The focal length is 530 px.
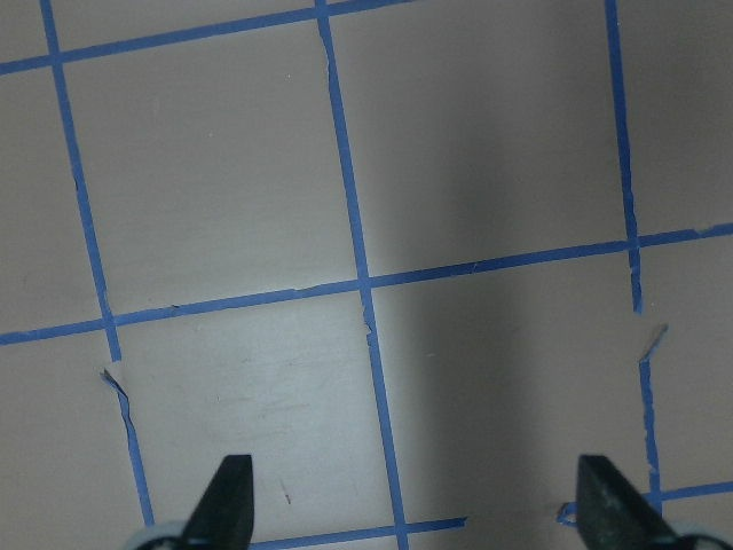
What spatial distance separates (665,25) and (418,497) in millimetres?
474

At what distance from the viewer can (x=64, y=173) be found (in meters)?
0.48

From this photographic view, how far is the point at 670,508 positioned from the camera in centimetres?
49.7

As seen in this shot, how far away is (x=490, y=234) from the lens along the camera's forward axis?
472mm

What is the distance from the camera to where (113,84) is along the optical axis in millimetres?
466

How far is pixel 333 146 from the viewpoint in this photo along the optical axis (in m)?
0.47

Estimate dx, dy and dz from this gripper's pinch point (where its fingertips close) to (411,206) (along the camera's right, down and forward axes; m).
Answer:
(0.024, -0.118, 0.311)

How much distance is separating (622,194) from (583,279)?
0.08 m

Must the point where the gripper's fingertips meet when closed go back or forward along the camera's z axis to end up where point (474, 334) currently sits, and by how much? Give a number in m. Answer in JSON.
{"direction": "forward", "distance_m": 0.323}

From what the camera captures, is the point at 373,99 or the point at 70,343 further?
the point at 70,343

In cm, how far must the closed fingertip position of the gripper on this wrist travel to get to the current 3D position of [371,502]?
38.0

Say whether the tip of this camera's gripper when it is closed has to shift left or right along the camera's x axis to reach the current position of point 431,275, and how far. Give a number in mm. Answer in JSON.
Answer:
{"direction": "right", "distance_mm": 42}

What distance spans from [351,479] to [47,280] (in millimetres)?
339

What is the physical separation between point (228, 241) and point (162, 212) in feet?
0.21

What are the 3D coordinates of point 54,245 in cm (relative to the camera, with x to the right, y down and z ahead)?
(-29.1, -2.6, 48.5)

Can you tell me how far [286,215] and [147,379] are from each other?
0.20 metres

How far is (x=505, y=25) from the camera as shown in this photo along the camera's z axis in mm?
452

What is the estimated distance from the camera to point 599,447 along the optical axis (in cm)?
49.2

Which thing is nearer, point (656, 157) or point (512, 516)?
point (656, 157)

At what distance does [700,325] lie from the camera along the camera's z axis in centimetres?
47.7

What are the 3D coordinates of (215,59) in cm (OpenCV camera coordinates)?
(-13.6, -18.8, 46.1)

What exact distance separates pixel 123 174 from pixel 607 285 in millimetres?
446

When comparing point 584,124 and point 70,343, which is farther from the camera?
point 70,343

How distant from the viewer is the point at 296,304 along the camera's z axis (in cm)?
48.5

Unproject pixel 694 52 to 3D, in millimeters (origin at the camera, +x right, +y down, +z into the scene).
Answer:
(275, -189, 449)
